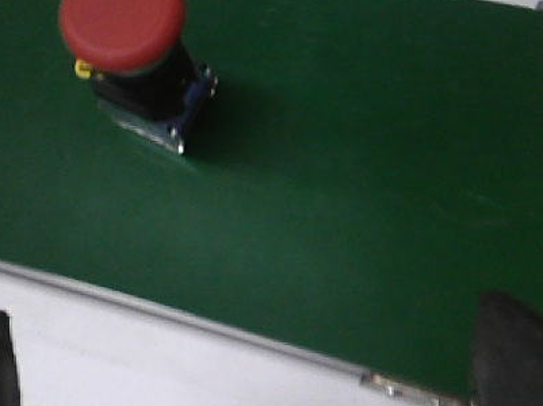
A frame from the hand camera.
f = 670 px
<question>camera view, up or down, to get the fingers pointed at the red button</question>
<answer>Up.</answer>
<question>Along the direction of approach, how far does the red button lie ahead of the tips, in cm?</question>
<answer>9.4 cm.</answer>
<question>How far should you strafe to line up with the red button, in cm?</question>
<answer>3.6 cm left.</answer>
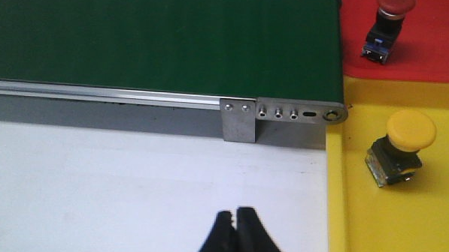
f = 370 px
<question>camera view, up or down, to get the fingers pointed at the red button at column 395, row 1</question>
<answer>Up.</answer>
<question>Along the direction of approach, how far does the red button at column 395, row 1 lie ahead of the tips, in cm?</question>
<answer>30.9 cm.</answer>
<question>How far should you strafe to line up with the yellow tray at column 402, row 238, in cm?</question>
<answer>14.4 cm right.</answer>
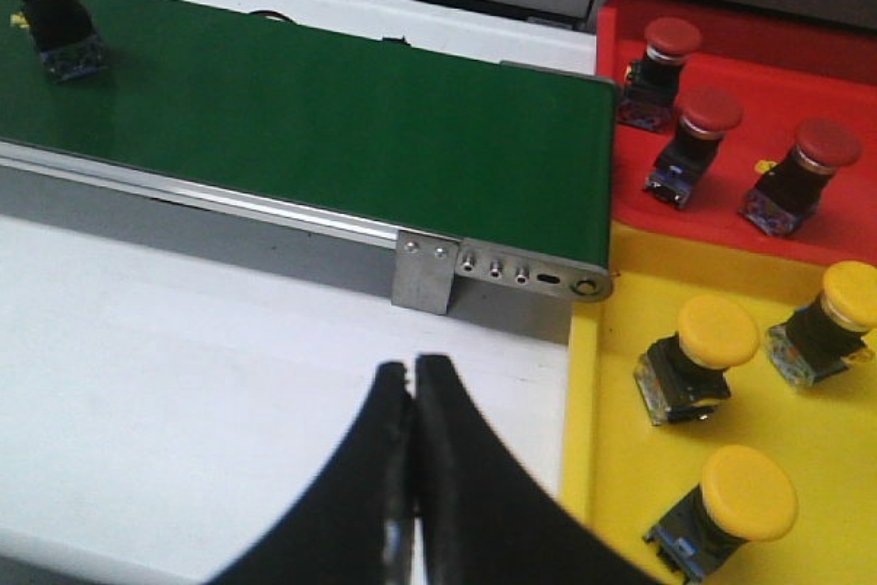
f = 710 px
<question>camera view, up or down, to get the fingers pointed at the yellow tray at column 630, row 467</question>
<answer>Down.</answer>
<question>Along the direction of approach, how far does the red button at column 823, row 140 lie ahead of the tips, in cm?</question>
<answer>31.3 cm.</answer>
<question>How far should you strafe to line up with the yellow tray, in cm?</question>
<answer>10.9 cm right.</answer>
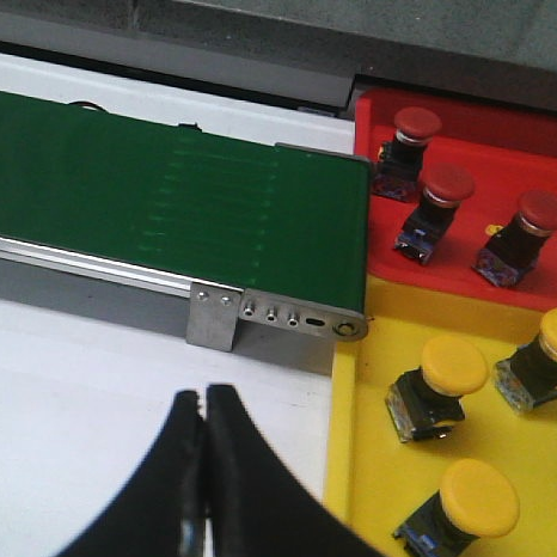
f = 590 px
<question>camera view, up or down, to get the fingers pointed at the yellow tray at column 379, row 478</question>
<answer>Down.</answer>
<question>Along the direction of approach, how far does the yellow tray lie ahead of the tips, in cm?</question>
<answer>20.2 cm.</answer>
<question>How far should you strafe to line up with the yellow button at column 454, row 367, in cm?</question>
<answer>13.9 cm right.</answer>
